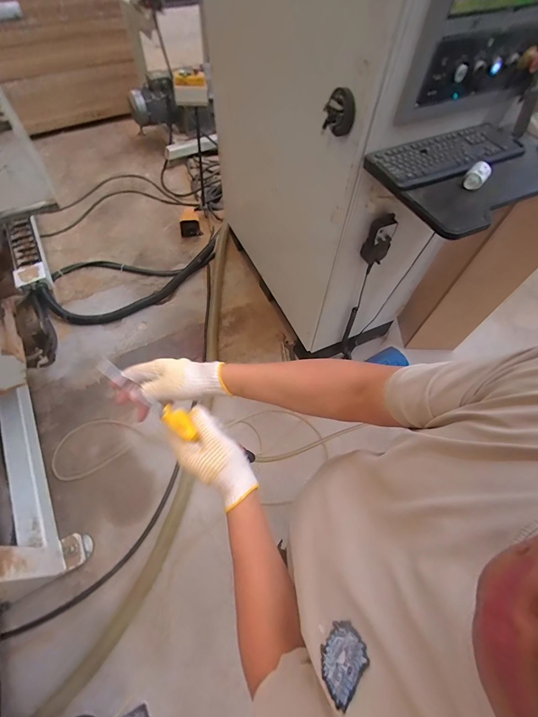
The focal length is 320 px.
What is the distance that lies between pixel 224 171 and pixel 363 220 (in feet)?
3.630

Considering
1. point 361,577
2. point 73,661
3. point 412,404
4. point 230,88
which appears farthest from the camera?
point 230,88

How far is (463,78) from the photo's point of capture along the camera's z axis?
0.742m

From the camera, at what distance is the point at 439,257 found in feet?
4.422

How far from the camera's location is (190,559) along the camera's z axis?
1.323 metres

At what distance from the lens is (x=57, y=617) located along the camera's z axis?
117.2cm

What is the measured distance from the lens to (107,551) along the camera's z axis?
1303mm

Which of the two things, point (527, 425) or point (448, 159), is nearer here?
point (527, 425)

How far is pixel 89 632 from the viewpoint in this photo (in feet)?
3.811

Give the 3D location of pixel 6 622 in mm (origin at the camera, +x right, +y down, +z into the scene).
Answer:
(-961, 965, 1141)

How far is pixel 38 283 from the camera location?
1804mm

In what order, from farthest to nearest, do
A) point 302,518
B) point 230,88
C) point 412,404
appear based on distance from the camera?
point 230,88, point 302,518, point 412,404

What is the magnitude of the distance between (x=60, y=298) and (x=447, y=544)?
2.255 metres

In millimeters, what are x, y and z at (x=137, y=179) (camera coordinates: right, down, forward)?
(-998, -1360, 2445)

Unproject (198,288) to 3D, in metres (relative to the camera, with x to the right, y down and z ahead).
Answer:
(-0.440, -0.435, 2.005)

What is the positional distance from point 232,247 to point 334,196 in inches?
48.31

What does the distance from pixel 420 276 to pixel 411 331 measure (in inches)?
17.05

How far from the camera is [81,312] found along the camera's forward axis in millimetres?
1906

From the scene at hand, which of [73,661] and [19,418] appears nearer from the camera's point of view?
[73,661]

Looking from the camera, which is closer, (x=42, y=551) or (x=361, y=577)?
(x=361, y=577)

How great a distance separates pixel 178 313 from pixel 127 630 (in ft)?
4.861

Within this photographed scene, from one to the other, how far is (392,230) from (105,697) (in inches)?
72.52

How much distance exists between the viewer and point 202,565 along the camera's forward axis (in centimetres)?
132.6
